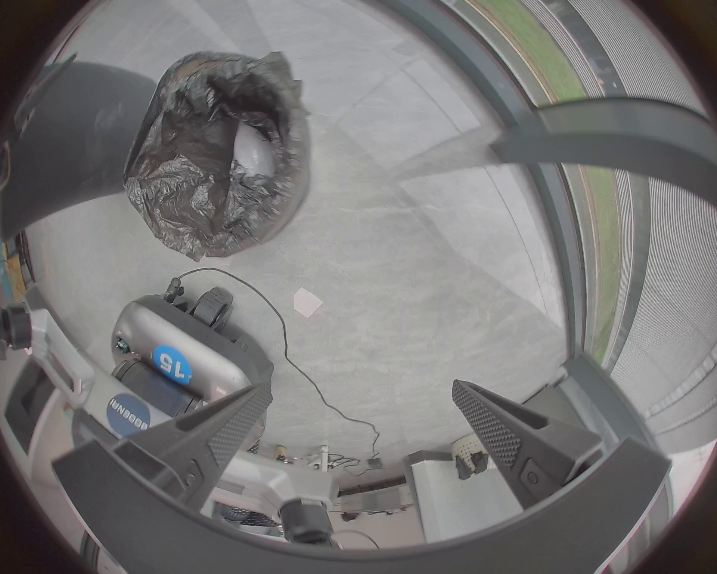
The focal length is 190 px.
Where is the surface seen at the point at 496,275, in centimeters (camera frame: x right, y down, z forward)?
(43.1, -4.1, 52.1)

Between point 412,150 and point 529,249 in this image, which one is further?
point 529,249

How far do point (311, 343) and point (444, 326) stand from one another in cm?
43.5

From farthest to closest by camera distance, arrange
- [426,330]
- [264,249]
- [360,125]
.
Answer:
[426,330]
[264,249]
[360,125]

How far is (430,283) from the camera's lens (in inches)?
20.43

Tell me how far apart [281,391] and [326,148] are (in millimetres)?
833

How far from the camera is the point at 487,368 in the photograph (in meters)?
0.743

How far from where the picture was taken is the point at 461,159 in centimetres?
36.6

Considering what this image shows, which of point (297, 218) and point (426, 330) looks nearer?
point (297, 218)

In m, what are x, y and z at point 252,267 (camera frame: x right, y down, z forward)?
(-0.273, -0.055, 0.458)

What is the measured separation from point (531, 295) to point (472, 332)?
277mm

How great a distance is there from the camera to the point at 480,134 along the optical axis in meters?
0.334

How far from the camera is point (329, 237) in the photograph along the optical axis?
44.5 centimetres

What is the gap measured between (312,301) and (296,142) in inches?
16.07

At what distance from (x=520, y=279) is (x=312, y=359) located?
2.499 feet

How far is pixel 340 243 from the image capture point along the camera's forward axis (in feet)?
1.487

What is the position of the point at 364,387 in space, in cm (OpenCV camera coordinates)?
(2.4, 39.1, 71.1)

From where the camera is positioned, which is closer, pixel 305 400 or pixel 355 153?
pixel 355 153

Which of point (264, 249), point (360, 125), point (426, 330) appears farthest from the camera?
point (426, 330)

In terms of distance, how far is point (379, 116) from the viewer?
322 millimetres

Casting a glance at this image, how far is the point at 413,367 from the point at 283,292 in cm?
53.0

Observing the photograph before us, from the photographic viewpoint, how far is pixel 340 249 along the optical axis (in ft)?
1.506

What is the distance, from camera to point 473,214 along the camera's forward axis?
1.415ft
